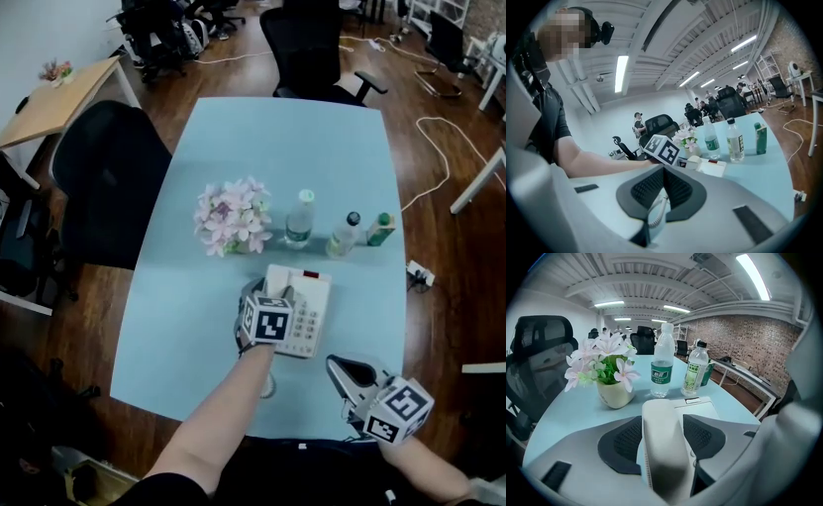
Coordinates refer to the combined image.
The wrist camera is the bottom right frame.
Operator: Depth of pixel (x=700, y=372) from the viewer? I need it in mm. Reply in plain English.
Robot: Pixel (x=700, y=372) has a depth from the camera of 218 millimeters.
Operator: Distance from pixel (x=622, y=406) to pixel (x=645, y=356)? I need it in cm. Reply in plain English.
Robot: Going straight from pixel (x=645, y=356) to pixel (x=622, y=406) covers 62.5 centimeters.
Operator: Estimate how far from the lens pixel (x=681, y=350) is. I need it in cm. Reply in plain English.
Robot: Along the camera's viewing axis, pixel (x=681, y=350) is 303.6 centimeters out.
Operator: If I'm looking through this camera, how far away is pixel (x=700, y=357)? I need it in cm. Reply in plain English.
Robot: The camera sees pixel (x=700, y=357) at a depth of 20.5 centimeters.
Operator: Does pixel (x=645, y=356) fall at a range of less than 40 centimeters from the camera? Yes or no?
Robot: No
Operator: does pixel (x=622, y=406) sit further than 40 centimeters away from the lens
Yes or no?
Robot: No
